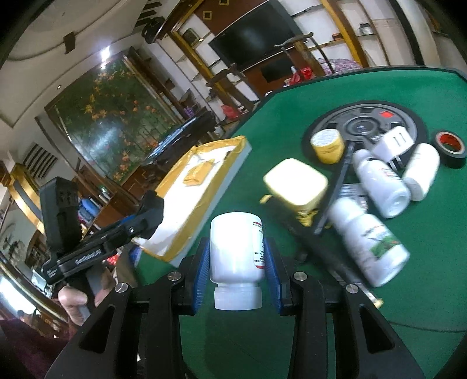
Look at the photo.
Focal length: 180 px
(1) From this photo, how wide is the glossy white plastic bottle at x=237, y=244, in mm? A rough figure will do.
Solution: Best guess: 31 millimeters.
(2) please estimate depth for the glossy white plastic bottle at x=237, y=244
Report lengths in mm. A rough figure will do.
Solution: Roughly 97 millimeters from the viewpoint.
